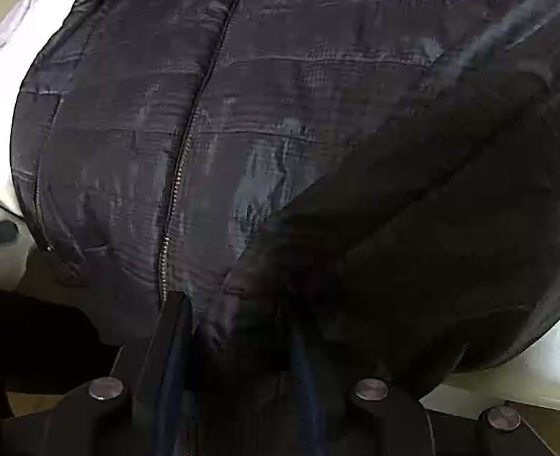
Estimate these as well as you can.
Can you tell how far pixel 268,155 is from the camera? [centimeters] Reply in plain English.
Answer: Approximately 20.2 centimetres.
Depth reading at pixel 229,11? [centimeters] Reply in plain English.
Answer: That's 24.2 centimetres.
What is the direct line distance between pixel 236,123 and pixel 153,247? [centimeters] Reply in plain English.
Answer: They're about 8.5 centimetres apart.
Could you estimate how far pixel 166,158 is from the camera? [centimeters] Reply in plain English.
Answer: Pixel 166,158 sits about 23.8 centimetres away.
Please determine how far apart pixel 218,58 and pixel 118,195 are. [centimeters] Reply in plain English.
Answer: They're about 10.1 centimetres apart.
